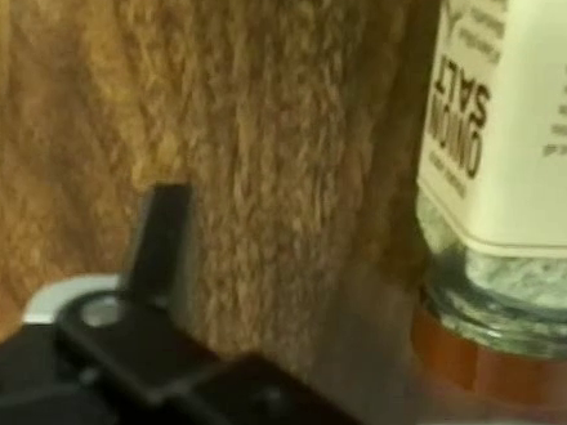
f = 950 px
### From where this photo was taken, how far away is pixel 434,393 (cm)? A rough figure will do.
25 cm

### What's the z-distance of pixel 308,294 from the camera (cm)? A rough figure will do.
23 cm

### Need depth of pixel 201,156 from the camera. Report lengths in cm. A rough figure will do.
21 cm

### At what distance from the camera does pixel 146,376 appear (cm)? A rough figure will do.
10 cm

